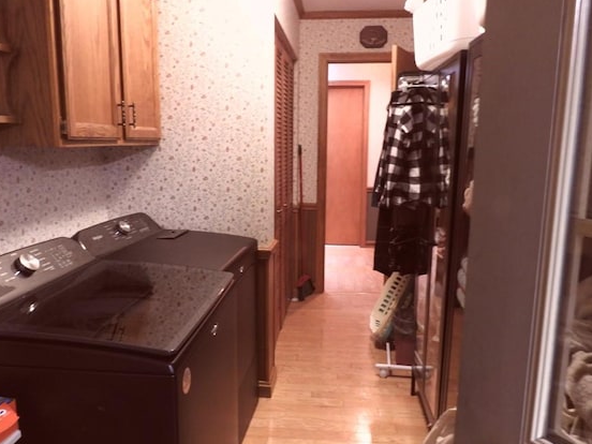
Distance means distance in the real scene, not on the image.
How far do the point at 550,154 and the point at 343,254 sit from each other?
5.38 m

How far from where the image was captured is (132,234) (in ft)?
7.59

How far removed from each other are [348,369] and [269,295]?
793 mm

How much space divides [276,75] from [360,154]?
336 centimetres

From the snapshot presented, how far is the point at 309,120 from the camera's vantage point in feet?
13.8

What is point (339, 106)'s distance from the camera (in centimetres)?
621

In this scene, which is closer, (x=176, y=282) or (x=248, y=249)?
(x=176, y=282)

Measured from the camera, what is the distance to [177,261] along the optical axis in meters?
1.96

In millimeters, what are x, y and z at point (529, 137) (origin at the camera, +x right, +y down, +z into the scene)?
(297, -107, 622)

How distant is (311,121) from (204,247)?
7.55 feet

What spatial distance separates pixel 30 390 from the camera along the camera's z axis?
1.17m

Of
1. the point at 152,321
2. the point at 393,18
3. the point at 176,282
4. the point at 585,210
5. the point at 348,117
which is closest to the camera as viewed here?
the point at 585,210

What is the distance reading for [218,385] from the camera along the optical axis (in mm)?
1544

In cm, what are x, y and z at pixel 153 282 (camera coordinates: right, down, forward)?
(-48, 21, 165)

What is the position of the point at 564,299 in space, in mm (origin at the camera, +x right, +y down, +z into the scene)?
(350, 101, 633)

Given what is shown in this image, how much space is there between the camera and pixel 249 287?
2.38 m

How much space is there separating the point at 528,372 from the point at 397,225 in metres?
1.97

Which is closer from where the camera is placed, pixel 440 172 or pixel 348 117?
pixel 440 172

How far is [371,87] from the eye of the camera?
6145mm

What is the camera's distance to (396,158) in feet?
7.91

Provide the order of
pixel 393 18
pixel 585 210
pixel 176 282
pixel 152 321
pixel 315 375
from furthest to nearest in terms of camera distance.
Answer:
pixel 393 18 → pixel 315 375 → pixel 176 282 → pixel 152 321 → pixel 585 210

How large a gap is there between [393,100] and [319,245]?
2071mm
